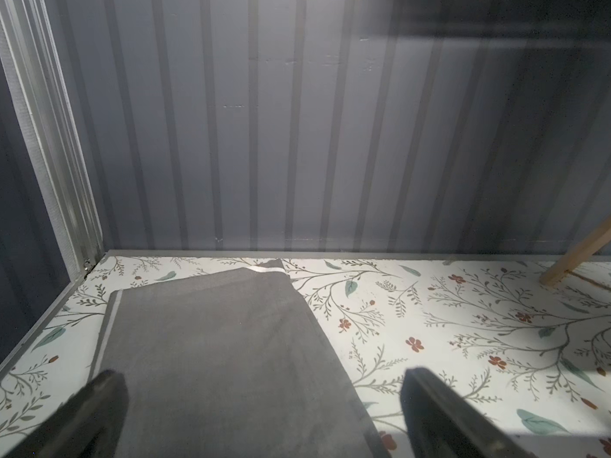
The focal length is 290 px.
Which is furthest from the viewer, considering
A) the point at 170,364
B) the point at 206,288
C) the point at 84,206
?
the point at 84,206

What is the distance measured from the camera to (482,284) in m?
0.43

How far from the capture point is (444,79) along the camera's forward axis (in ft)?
1.30

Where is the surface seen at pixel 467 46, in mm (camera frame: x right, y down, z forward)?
(193, -210, 384)

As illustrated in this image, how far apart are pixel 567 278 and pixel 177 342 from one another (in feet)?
1.69

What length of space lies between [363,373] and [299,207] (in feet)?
0.77

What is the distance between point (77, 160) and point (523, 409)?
561 millimetres

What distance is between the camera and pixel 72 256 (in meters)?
0.38

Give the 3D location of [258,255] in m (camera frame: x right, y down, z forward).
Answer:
(-0.074, 0.036, 0.430)

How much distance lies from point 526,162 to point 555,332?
0.730 feet

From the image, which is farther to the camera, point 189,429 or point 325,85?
point 325,85

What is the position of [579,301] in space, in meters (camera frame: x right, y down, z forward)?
(0.331, 0.081, 0.422)

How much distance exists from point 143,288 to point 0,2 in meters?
0.34

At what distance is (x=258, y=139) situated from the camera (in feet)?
1.30

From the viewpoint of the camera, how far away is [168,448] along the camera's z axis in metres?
0.21

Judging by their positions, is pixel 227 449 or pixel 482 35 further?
pixel 482 35

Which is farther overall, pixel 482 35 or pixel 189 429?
pixel 482 35

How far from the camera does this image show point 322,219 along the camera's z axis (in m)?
0.47

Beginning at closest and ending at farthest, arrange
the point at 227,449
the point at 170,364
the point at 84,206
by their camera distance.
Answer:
the point at 227,449
the point at 170,364
the point at 84,206

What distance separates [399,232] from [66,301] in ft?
1.58

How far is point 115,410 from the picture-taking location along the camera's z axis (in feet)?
0.27

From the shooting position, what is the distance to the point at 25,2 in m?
0.28

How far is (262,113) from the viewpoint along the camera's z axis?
380 mm
